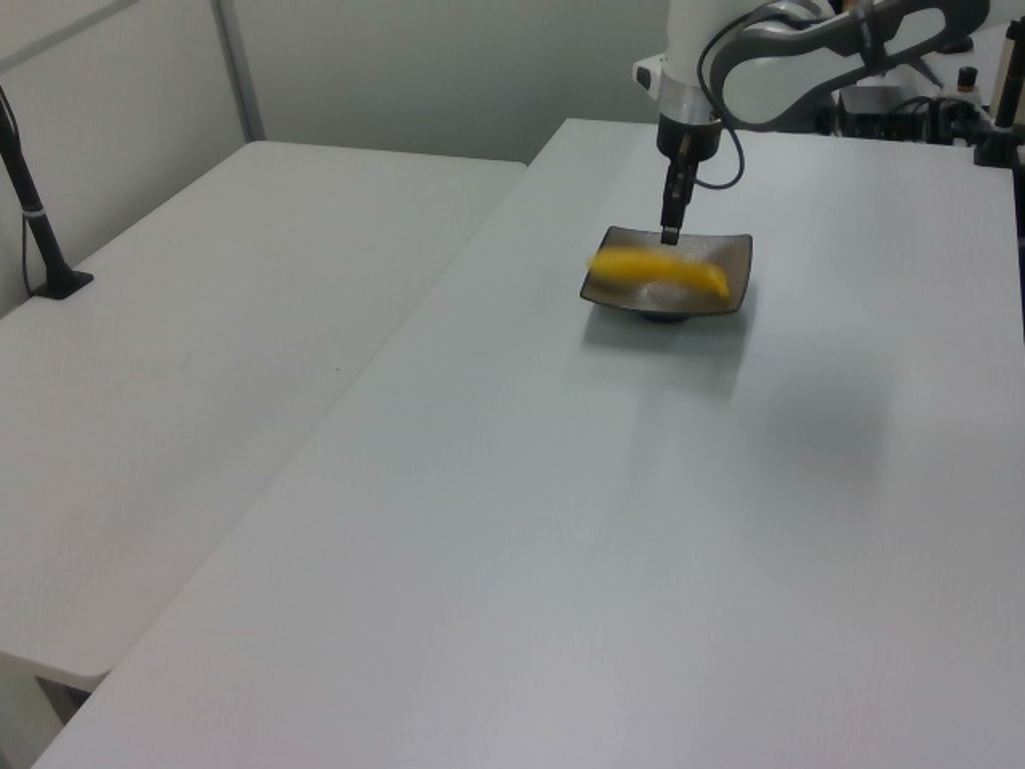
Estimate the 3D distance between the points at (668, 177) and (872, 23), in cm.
34.0
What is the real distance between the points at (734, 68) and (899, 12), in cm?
15.5
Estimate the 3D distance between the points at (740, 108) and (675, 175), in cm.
19.8
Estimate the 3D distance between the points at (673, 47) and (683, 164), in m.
0.142
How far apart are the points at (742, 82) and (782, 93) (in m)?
0.040
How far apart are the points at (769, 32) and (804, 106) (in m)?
0.080
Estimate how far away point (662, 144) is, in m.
1.163
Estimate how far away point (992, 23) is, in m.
0.885
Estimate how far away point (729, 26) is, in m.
1.030
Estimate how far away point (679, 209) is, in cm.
117.5
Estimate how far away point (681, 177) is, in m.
1.172
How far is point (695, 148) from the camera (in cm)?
114.3
